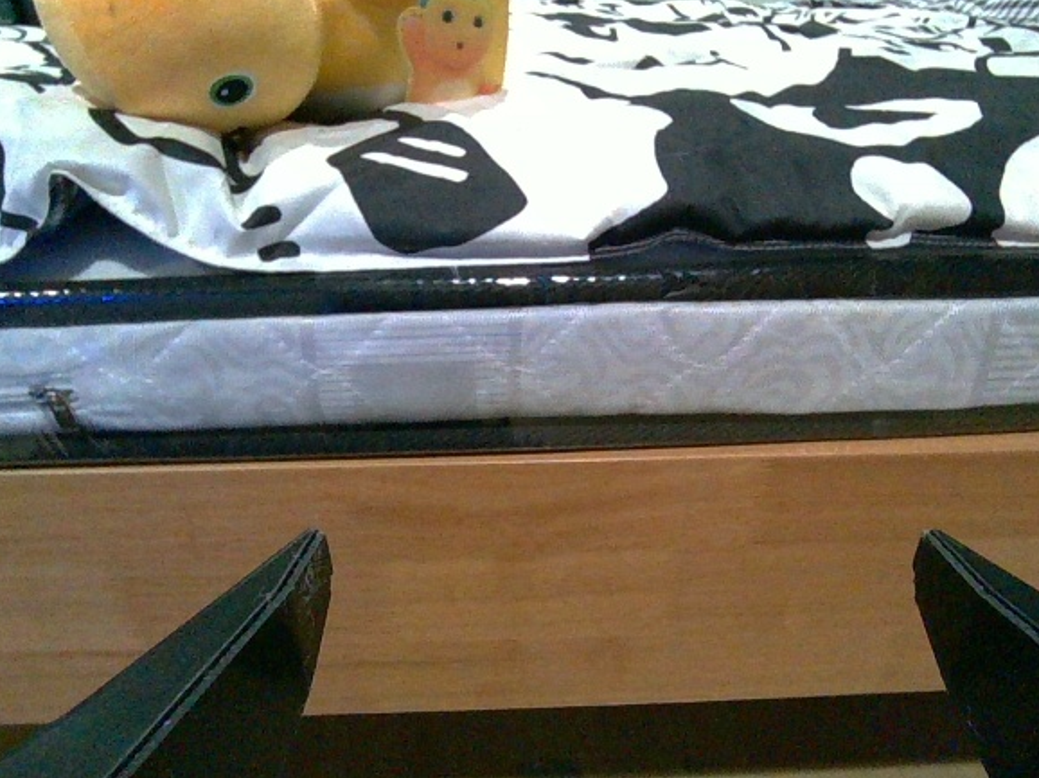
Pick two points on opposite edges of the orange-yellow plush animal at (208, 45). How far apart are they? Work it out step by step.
Real size ~ 14.4 cm
Opposite edges: (56, 45), (398, 45)
Size in pixels = 398 - 56 = 342 px
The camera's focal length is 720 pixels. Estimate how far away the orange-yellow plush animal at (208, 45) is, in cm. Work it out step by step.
Distance = focal length * real size / size in pixels = 720 * 14.4 / 342 = 30.3 cm
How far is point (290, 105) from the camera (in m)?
0.326
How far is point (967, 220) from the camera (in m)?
0.298
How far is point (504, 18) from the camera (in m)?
0.368
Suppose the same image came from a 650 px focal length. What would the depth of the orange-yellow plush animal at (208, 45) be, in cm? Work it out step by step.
Distance = focal length * real size / size in pixels = 650 * 14.4 / 342 = 27.4 cm
